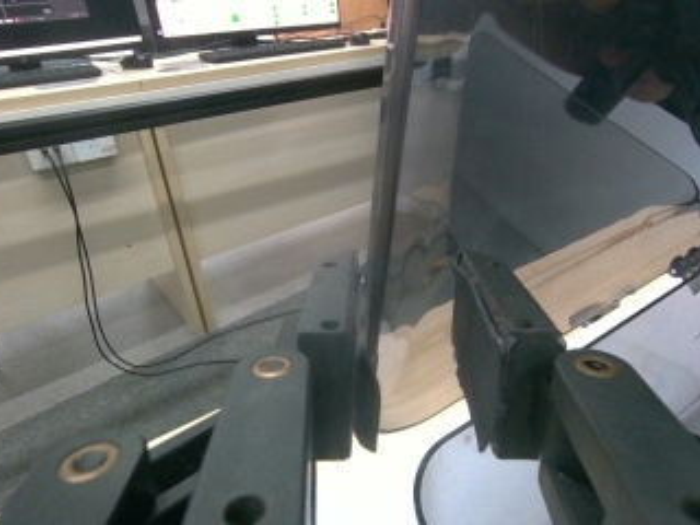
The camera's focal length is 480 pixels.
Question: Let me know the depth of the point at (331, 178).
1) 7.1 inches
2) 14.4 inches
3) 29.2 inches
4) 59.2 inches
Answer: 4)

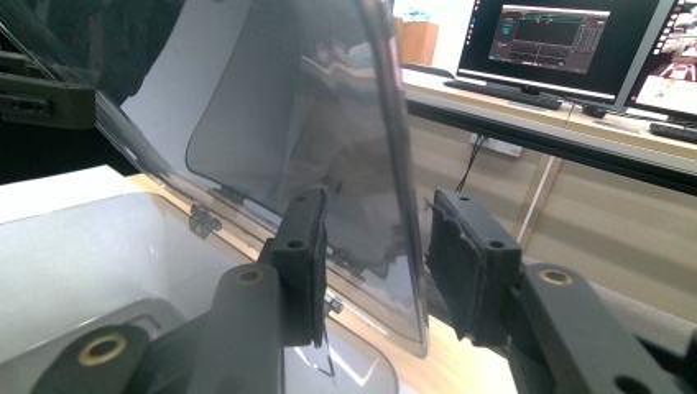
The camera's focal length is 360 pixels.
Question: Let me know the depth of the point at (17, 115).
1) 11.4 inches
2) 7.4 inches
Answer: 2)

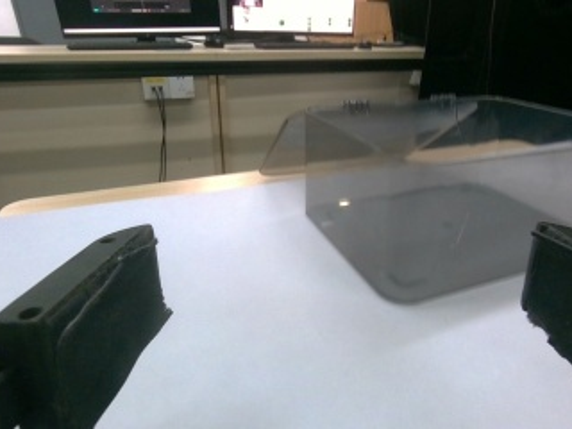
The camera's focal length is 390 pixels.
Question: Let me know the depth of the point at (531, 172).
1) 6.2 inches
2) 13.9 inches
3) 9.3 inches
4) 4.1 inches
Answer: 3)

